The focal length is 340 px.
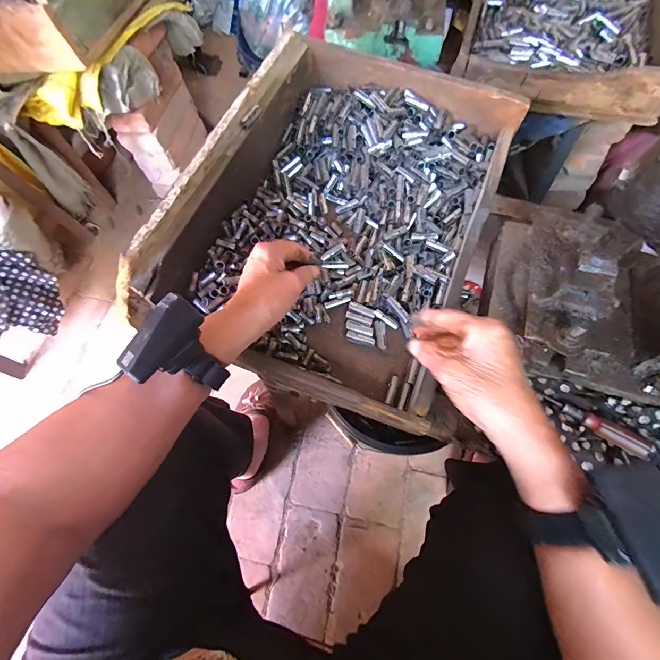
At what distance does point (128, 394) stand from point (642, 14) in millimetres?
974

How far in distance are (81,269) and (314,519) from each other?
0.885 m

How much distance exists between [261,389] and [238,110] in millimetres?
539

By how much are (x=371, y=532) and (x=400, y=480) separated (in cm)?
11.9

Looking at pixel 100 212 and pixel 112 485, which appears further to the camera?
pixel 100 212

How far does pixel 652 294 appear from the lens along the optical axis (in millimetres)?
395

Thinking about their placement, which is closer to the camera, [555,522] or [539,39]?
[555,522]

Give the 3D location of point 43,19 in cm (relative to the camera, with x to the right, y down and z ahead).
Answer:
(-50.5, -54.6, 60.4)

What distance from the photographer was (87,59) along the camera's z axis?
0.658m

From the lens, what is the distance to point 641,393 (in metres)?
0.381

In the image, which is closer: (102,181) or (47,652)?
(47,652)

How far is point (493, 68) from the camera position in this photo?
54.4 centimetres

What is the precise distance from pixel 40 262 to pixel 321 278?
2.332ft

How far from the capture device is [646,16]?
0.590m

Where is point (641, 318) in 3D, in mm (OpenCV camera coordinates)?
(363, -13, 400)

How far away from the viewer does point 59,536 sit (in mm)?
240

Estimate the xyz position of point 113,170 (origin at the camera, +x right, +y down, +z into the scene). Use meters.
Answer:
(-0.632, -0.464, 1.001)

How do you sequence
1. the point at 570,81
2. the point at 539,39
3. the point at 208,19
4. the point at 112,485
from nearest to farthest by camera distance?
the point at 112,485 → the point at 570,81 → the point at 539,39 → the point at 208,19

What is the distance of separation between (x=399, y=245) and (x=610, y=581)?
407 millimetres

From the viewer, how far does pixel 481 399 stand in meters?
0.259

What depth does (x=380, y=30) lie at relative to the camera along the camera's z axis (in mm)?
613

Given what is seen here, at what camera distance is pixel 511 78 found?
54.7 cm

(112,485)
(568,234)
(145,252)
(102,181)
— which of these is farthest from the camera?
(102,181)
